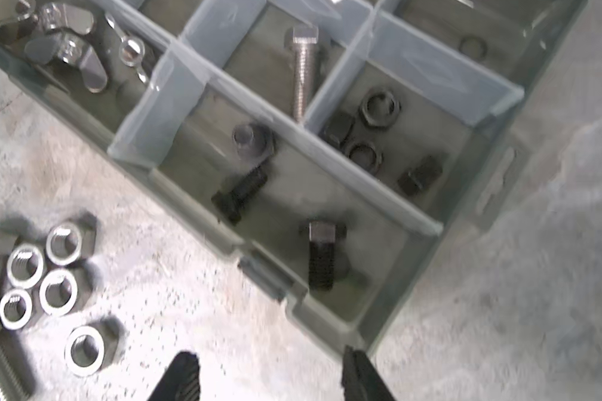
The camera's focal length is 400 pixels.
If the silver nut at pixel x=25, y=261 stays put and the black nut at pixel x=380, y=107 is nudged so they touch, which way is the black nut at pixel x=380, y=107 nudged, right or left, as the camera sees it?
Left
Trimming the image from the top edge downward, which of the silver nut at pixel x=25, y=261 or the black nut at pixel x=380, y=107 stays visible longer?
The silver nut
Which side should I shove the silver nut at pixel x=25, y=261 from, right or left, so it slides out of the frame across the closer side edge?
Right
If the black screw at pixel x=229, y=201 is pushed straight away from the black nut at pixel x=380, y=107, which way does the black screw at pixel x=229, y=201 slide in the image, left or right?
Left
